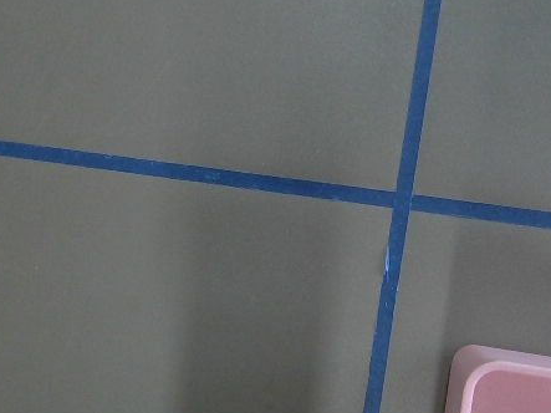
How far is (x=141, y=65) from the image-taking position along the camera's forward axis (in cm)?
38.4

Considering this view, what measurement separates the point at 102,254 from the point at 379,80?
0.686ft

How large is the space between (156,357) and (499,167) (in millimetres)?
245

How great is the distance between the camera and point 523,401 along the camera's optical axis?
0.327 meters

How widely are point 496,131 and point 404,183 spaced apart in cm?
6.3

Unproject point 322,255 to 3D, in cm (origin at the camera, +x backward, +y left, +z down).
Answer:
(-35.5, -2.9, 3.1)

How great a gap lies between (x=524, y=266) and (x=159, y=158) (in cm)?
23.6

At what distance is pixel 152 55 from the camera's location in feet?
1.258

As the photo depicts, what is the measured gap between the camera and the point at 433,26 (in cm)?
35.4

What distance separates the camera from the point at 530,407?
0.326 metres

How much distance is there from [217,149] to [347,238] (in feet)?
0.330

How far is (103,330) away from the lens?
37.5 cm

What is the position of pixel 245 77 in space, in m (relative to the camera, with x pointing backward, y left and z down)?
(-0.372, 0.019, -0.081)

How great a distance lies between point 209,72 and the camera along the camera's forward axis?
0.376 m

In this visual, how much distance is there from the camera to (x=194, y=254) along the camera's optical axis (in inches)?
14.53

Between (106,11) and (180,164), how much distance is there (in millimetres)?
114

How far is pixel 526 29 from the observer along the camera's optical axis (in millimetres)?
344

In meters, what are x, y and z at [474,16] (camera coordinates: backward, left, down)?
(-0.350, -0.121, -0.115)

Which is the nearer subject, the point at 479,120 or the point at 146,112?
the point at 479,120

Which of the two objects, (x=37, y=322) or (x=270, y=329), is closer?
(x=270, y=329)
